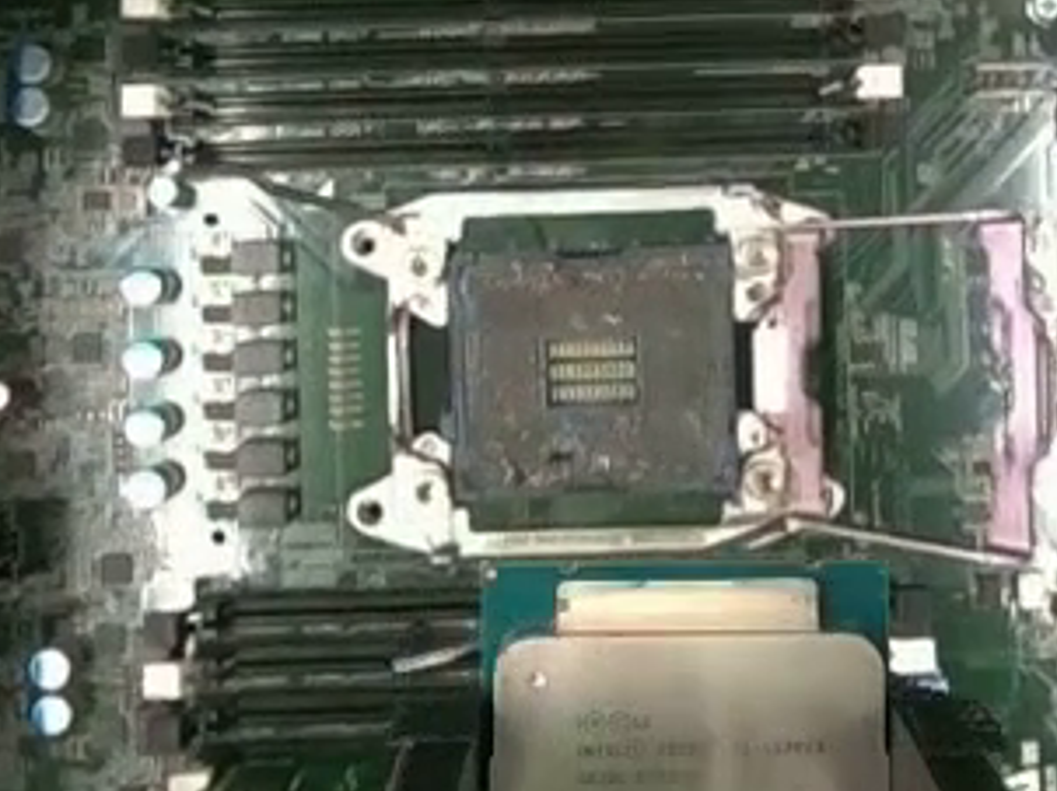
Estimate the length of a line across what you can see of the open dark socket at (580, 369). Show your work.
Physical size ~ 9.1 cm
Edges: (388, 376), (826, 361)
Apparent size = sqrt((826 - 388)**2 + (376 - 361)**2) = 438 px
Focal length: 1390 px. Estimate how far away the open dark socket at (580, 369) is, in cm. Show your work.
Depth = focal length * physical size / apparent size = 1390 * 9.1 / 438 = 28.9 cm
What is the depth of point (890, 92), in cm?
27.8
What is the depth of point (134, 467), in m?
0.29
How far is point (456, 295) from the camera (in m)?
0.29
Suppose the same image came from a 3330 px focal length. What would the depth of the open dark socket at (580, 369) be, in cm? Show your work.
Depth = focal length * physical size / apparent size = 3330 * 9.1 / 438 = 69.2 cm
